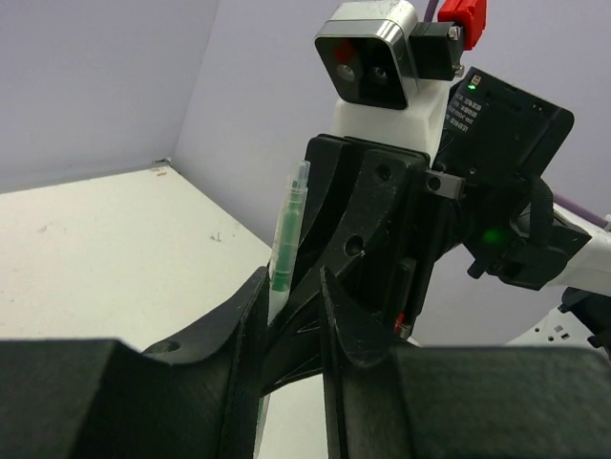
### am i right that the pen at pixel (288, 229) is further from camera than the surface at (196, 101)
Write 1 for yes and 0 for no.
0

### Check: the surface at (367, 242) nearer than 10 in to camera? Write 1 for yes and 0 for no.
1

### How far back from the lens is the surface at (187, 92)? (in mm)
876 mm or so.

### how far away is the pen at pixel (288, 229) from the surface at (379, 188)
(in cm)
Close to 4.2 cm.

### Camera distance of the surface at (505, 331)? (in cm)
Close to 71.1 cm.

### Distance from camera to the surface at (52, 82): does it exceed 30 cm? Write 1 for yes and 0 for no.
1

